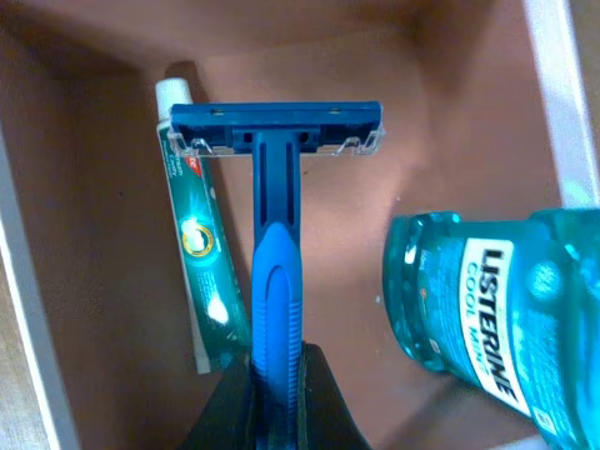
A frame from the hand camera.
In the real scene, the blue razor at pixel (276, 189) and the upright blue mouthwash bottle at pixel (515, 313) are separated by 9.7 cm, point to point.
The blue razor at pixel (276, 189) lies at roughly 8.5 cm from the camera.
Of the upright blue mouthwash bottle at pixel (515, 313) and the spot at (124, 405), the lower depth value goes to the upright blue mouthwash bottle at pixel (515, 313).
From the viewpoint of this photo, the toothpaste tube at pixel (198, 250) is 19.3 cm away.
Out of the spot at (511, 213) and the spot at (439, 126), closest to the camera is the spot at (511, 213).
